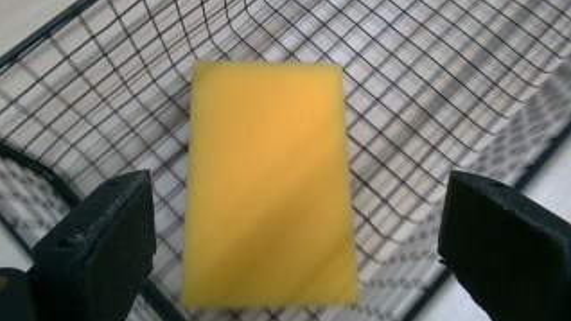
Prompt: how long is the yellow sponge actually, not in the image
Response: I make the yellow sponge about 4 inches.

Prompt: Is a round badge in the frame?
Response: nope

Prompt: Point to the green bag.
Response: I don't see a green bag.

